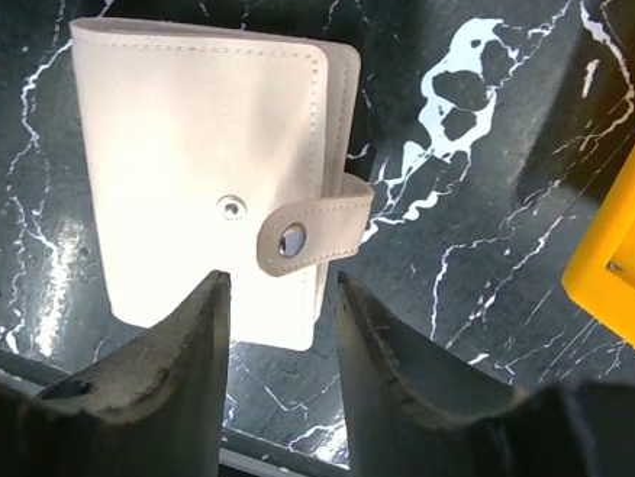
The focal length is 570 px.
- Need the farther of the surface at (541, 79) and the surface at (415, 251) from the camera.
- The surface at (415, 251)
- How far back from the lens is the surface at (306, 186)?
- 16.2 cm
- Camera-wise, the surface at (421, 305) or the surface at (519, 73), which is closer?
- The surface at (519, 73)
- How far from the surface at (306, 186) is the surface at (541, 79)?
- 7.4 cm
